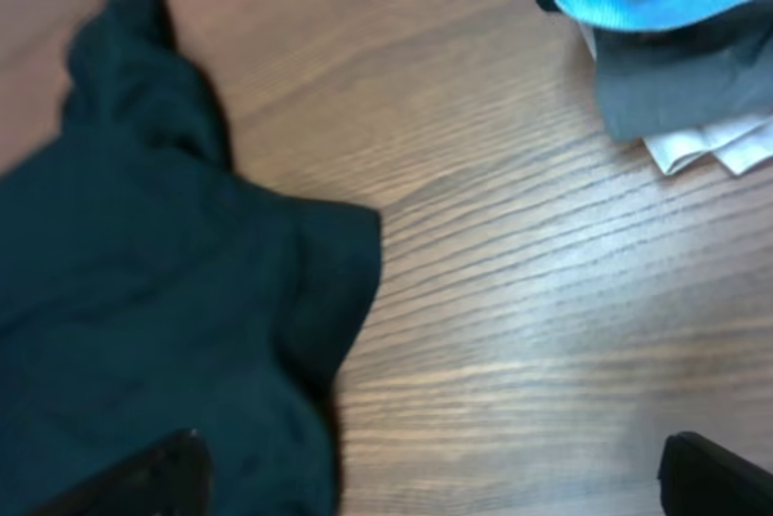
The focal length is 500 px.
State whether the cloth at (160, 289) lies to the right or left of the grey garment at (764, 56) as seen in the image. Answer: left
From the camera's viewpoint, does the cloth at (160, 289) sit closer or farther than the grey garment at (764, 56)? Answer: farther
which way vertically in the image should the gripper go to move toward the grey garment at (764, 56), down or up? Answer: up
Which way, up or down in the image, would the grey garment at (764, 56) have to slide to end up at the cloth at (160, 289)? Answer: down
